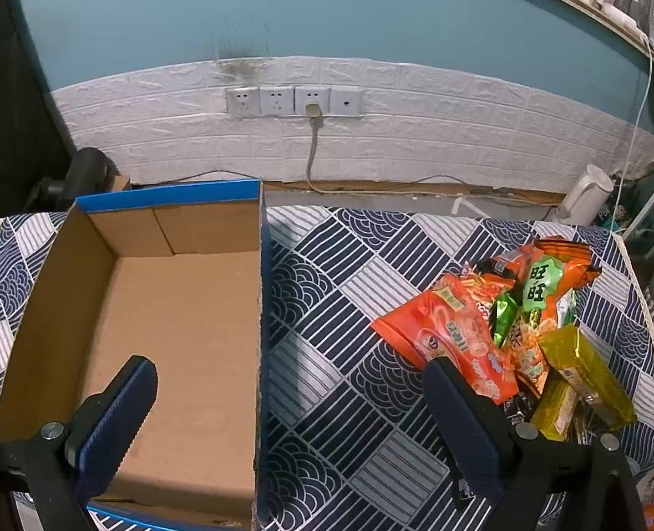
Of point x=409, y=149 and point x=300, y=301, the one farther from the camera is point x=409, y=149.
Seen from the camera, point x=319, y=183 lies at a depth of 100.1 cm.
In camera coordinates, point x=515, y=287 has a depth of 35.6 cm.
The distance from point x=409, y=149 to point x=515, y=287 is 66.3 cm.
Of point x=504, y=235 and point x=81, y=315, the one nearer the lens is point x=81, y=315.
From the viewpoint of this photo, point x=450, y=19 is 59.7 cm away.
